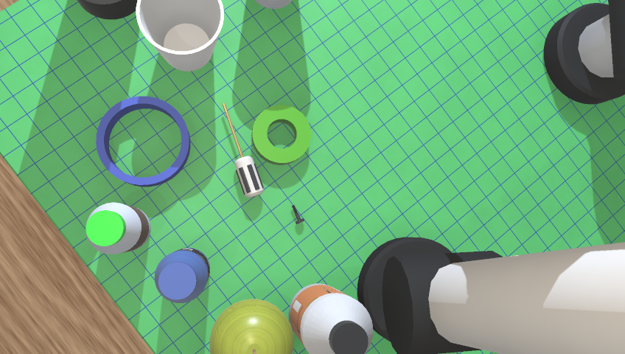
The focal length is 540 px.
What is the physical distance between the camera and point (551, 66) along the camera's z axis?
64.2 cm

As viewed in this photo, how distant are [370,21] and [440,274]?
1.040 feet

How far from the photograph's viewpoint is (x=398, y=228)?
608mm

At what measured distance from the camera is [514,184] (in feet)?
2.086

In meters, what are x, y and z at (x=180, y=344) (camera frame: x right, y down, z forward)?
(-0.137, 0.173, 0.559)

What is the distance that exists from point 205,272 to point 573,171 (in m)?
0.451

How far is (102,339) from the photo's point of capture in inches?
52.14

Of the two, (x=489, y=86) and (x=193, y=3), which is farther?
(x=489, y=86)

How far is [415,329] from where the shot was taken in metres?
0.446

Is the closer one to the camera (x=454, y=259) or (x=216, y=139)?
(x=454, y=259)

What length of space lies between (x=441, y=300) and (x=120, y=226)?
27.0 cm

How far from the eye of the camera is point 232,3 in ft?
1.978

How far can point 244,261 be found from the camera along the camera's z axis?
577 millimetres

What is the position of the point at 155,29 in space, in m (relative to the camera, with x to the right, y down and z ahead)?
(-0.159, -0.150, 0.549)

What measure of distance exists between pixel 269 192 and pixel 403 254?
0.158 metres

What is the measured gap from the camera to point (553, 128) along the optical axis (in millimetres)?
651

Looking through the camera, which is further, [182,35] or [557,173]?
[557,173]

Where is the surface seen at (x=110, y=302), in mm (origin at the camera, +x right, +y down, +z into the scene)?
(-499, 310, 1335)

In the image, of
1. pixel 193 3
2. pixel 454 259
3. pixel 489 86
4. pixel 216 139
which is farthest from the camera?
pixel 489 86

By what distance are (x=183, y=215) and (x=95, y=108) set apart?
145 millimetres

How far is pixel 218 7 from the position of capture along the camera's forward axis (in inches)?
20.12

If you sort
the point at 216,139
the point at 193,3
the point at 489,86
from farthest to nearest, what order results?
the point at 489,86 → the point at 216,139 → the point at 193,3

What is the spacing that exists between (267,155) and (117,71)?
183 millimetres
